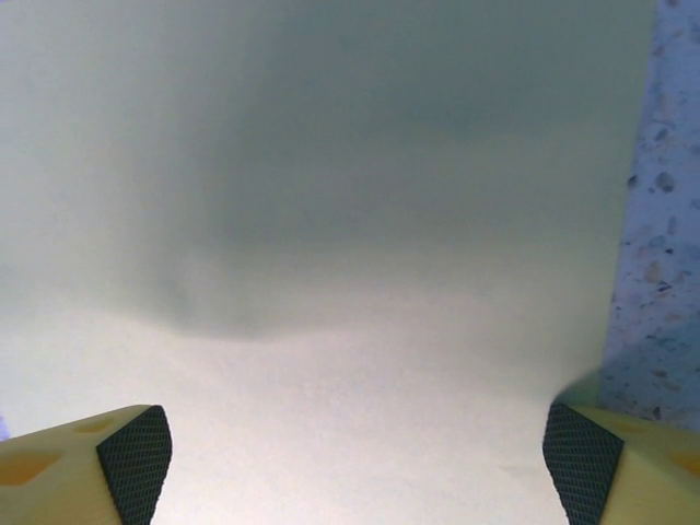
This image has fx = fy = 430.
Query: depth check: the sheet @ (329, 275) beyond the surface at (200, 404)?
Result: no
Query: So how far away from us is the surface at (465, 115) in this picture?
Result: 74 millimetres
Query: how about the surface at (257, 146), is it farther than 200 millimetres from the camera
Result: no
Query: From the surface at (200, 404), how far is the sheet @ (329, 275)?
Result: 60 millimetres
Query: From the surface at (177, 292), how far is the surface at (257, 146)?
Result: 45 millimetres
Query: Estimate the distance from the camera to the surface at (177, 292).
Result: 109 millimetres
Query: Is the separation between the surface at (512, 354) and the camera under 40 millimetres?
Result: no
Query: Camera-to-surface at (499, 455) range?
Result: 99 millimetres
